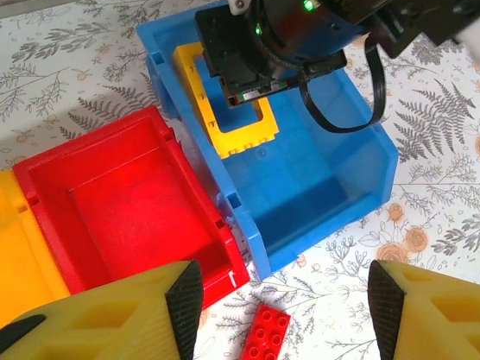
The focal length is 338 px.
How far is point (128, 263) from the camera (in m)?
0.321
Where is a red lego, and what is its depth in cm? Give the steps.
Pixel: (265, 334)
Endpoints: (249, 331), (282, 342)
Size in pixels = √((282 − 249)² + (342 − 331)²) = 35 px
True size ≈ 3.3 cm
Depth = focal length × true size ÷ size in pixels = 338 × 3.3 ÷ 35 = 31.9 cm
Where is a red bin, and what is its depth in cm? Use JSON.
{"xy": [129, 205], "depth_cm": 33.9}
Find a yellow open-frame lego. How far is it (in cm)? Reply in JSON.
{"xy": [226, 114], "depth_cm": 38.7}
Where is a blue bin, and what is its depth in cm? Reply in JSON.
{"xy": [363, 179], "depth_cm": 34.5}
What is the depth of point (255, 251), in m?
0.261
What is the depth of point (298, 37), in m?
0.175
